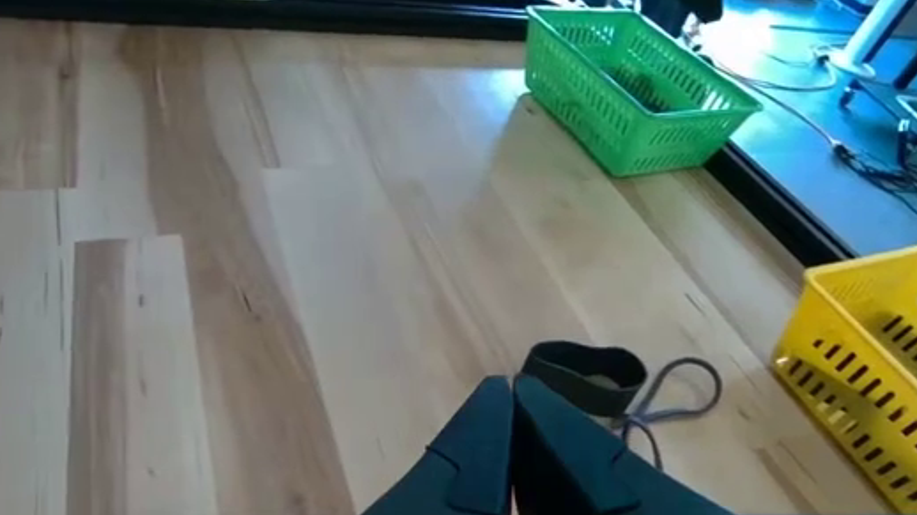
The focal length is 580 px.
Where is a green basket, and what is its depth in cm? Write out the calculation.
Position in the image: (650, 85)
Endpoints: (530, 25), (709, 155)
Size in the image = sqrt((709 - 530)**2 + (155 - 25)**2) = 221 px
Physical size ~ 16.0 cm
Depth = focal length * physical size / size in the image = 580 * 16.0 / 221 = 42.0 cm
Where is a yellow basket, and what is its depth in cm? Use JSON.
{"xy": [901, 330], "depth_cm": 32.0}
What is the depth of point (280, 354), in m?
0.240
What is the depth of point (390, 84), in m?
0.417
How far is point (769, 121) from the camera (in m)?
2.686
